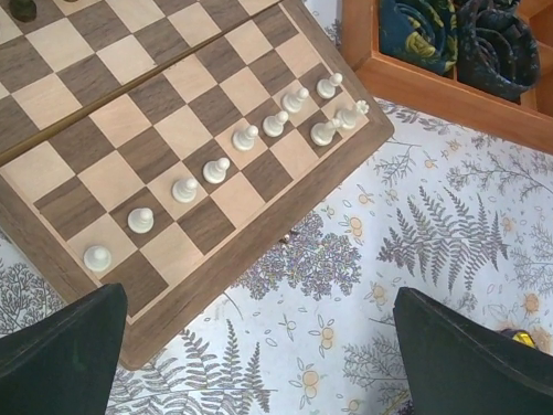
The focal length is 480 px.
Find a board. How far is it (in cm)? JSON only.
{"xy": [61, 198], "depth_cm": 28.6}
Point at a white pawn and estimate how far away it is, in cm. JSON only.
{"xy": [327, 85], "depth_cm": 38.1}
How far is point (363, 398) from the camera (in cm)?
36.9
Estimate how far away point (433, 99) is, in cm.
43.6
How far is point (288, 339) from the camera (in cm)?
35.5
